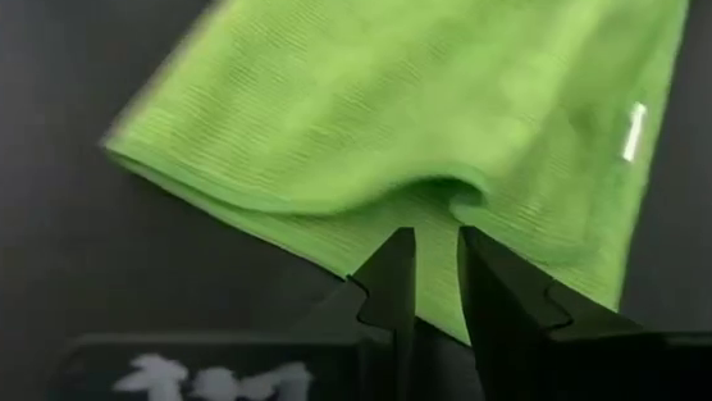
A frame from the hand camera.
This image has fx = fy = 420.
Moving forward 3 centimetres along where it's aimed, does the hand stay short of the small white tag at (639, 110)?
Yes.
How far are the fingers' ends from the green towel at (402, 85)? No need to be exact. Don't use digits.
Six centimetres.
sideways + vertical offset from gripper axis to the small white tag at (639, 110)
No need to be exact. Don't use digits.
Right: eight centimetres, up: two centimetres.
